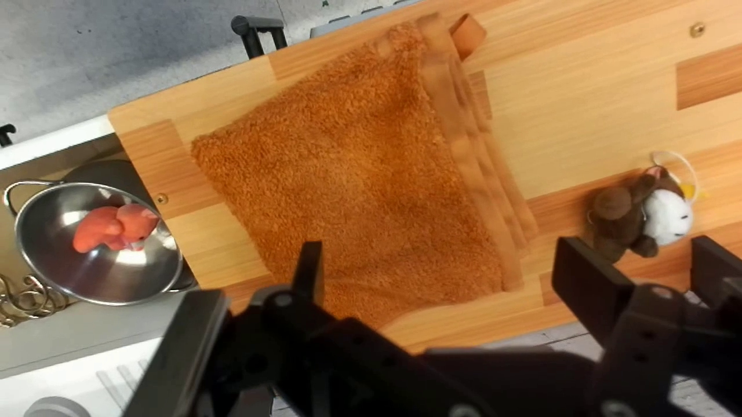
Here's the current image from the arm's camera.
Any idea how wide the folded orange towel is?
About 13.6 centimetres.
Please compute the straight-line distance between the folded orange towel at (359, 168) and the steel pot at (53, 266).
About 28.0 centimetres.
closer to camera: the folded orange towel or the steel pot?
The folded orange towel.
